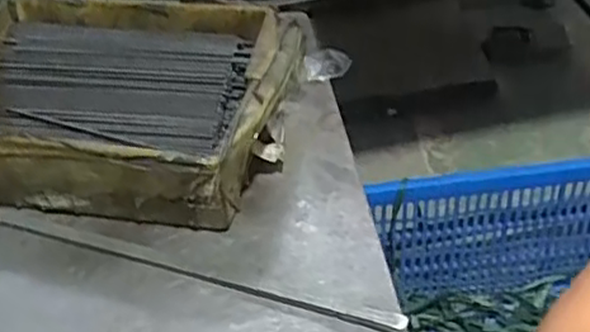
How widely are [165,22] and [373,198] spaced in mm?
568

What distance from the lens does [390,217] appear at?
3.727ft

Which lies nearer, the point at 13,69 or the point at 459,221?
the point at 13,69

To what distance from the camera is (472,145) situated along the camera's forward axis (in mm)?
1558

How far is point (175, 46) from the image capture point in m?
0.605

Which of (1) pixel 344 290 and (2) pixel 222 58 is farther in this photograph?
(2) pixel 222 58

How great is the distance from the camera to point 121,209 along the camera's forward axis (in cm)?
52.2

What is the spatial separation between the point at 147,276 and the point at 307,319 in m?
0.111

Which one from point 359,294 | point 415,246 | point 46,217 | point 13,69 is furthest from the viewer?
point 415,246

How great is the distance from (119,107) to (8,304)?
172mm

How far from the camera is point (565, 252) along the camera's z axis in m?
1.228

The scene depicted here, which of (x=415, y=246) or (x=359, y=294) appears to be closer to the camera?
(x=359, y=294)

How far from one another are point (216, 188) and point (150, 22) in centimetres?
20.1

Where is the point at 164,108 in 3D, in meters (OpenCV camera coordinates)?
(-0.102, -0.045, 0.574)

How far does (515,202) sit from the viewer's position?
4.030ft

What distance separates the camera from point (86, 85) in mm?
600

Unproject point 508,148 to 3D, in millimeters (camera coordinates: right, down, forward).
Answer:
(448, -37, 1578)

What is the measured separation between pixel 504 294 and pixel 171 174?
922mm

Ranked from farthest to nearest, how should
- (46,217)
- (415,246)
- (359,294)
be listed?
(415,246), (46,217), (359,294)

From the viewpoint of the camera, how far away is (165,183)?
485mm

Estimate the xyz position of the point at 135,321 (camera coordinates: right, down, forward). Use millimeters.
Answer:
(-102, 99, 474)

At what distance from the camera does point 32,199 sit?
53.7cm

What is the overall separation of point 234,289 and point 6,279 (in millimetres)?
160
